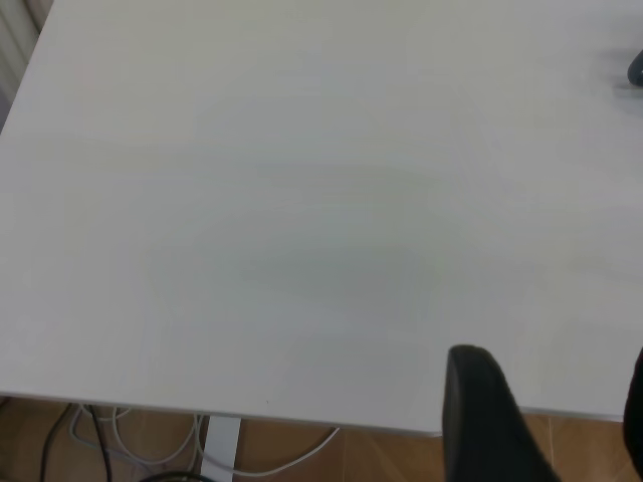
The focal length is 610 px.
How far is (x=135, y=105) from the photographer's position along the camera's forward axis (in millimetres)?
575

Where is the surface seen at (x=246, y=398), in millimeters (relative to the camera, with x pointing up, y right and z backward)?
(-108, -59, -443)

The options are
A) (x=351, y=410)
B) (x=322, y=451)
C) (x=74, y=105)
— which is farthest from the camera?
(x=322, y=451)

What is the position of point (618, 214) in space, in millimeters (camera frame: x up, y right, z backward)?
(29, 243, -521)

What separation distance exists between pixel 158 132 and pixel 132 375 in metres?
0.226

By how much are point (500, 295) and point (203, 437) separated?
83.5cm

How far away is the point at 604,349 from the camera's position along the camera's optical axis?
45.9 cm

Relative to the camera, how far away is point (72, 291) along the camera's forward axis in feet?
1.603

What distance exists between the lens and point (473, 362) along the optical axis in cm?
11.6

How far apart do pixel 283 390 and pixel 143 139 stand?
26.7cm

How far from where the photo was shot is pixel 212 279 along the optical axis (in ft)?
1.616

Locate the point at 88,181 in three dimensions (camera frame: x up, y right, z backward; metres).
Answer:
(0.058, -0.207, -0.537)

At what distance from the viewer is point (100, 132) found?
1.841 ft

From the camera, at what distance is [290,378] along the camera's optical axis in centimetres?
45.1

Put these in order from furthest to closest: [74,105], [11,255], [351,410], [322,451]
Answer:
[322,451], [74,105], [11,255], [351,410]

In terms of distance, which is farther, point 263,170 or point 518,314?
point 263,170

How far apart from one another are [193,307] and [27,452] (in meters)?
0.879

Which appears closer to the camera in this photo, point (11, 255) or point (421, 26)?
point (11, 255)

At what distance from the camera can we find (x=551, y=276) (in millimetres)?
491

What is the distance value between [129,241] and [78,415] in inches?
31.95

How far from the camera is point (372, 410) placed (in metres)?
0.436

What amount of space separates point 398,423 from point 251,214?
210mm
